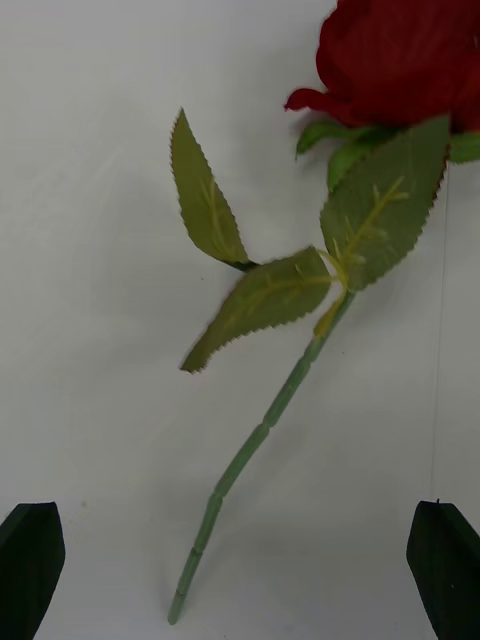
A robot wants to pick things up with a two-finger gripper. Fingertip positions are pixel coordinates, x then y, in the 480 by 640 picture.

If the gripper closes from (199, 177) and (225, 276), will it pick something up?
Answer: No

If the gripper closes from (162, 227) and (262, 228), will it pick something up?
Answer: Yes

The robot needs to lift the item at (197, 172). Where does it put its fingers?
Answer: [[157, 210], [254, 186]]

